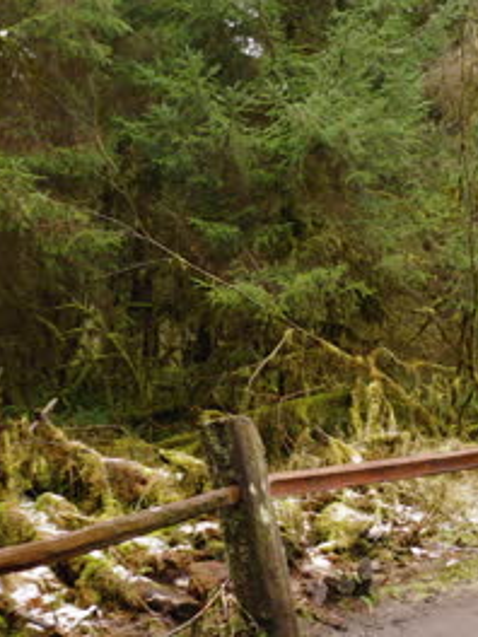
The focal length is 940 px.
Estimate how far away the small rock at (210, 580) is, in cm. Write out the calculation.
Edges: (186, 576), (228, 576)
Real size ~ 25.9 cm
Apparent size = 228 - 186 = 42 px
Depth = focal length * real size / apparent size = 940 * 25.9 / 42 = 579.7 cm
